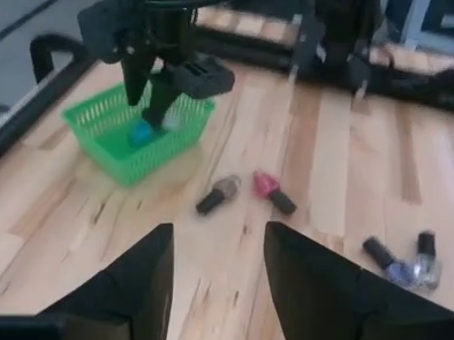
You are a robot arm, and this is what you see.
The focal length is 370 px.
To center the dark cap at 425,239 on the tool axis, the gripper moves 23.6 cm to the right and 14.5 cm down.
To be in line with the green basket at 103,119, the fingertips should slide 12.0 cm to the left.
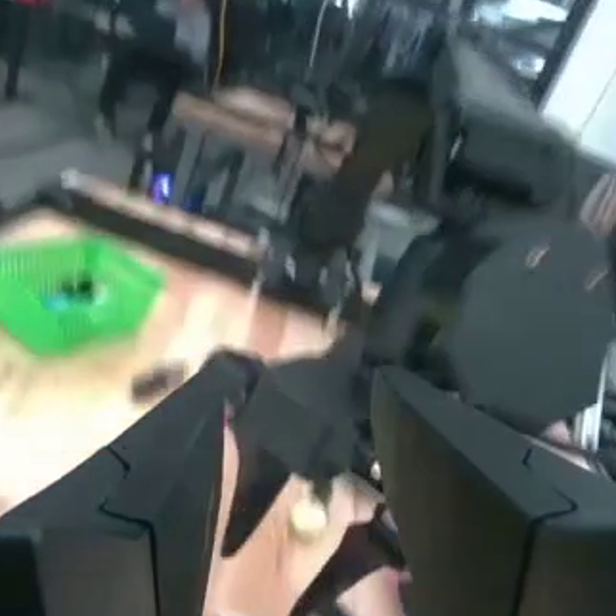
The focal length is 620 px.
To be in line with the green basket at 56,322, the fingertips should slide 17.4 cm to the left.
